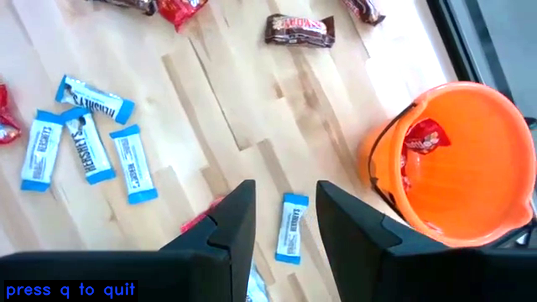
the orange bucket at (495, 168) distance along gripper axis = 7 inches
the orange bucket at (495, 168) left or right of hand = right
